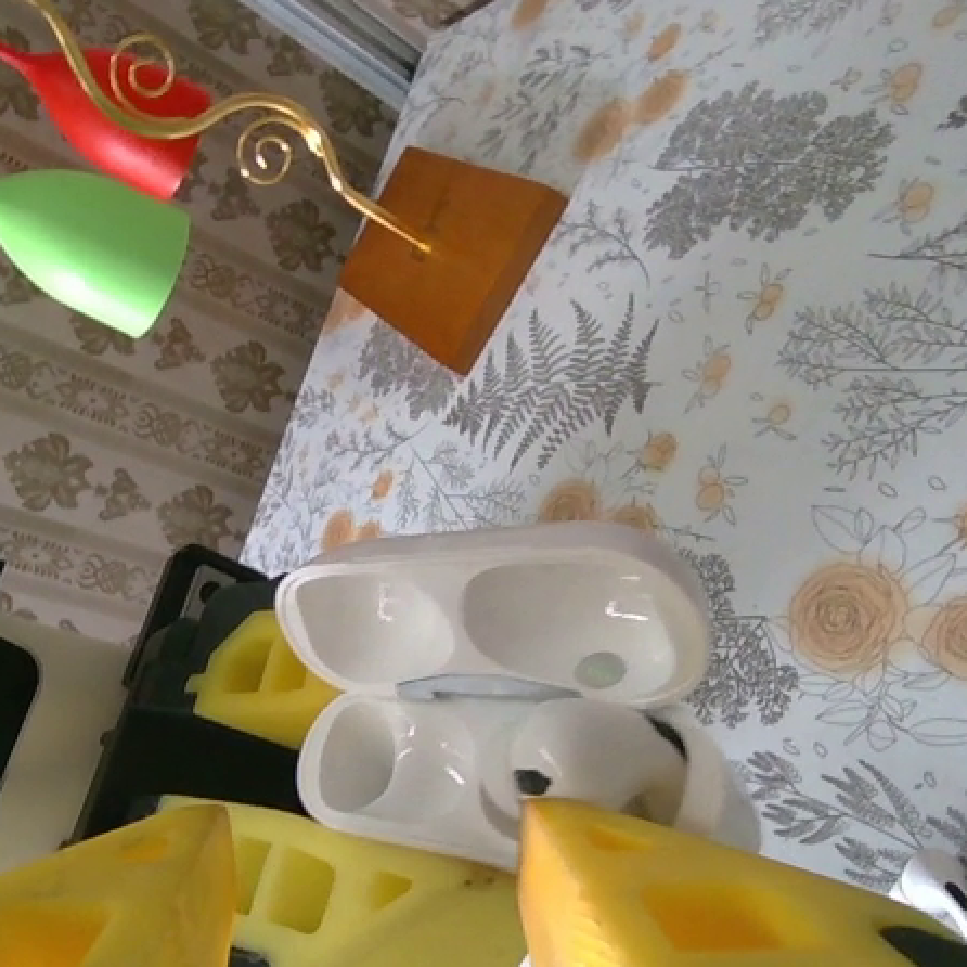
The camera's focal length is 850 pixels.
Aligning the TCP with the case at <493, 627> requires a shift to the right.
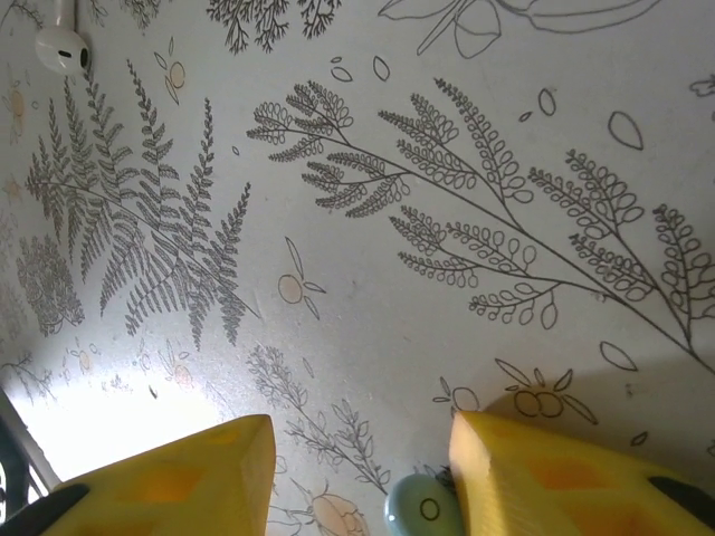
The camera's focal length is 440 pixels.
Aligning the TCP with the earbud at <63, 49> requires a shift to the left.
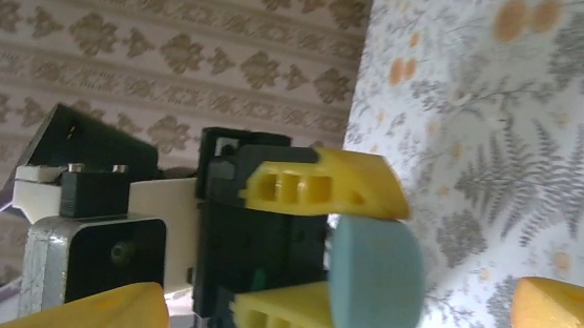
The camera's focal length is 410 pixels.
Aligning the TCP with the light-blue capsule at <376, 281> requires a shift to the right.
